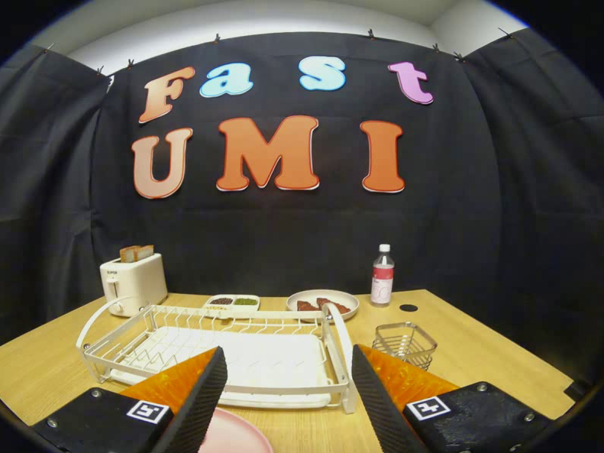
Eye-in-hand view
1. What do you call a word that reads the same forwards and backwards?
A palindrome
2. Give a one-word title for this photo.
Tabletop
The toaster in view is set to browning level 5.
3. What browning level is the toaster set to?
The toaster is set to browning level 5.
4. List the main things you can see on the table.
Toaster with bread, dish rack, divided dish, plate of food, bottle, wire basket, pink plate
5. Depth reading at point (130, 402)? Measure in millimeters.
54 mm or so.
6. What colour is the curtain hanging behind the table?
Black
